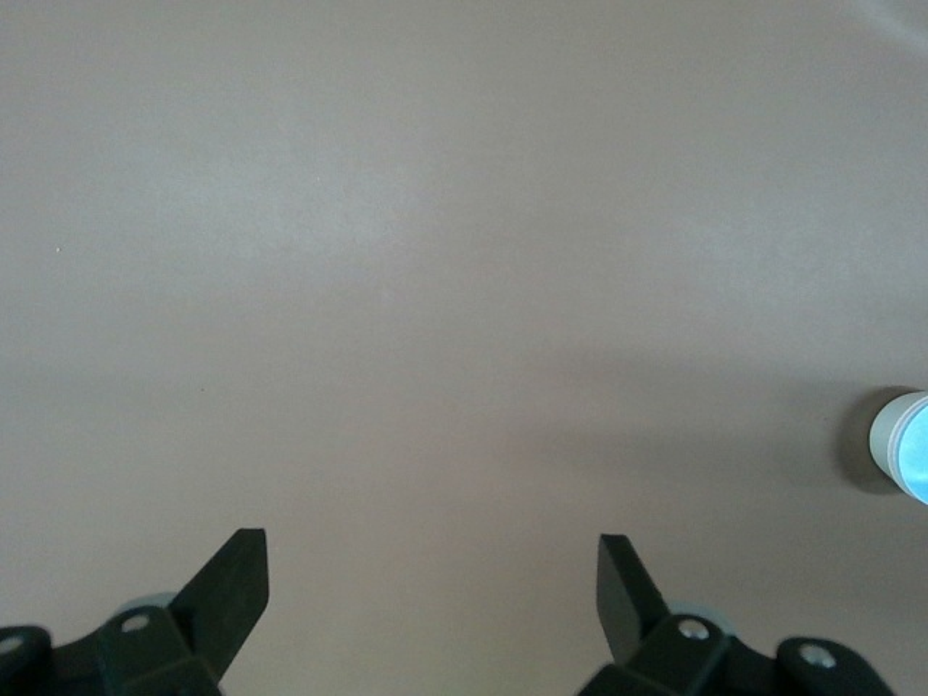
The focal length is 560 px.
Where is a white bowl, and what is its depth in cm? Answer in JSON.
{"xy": [880, 435], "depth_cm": 57.6}
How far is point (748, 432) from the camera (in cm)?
60.6
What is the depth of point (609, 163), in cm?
57.1
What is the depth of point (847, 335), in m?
0.591
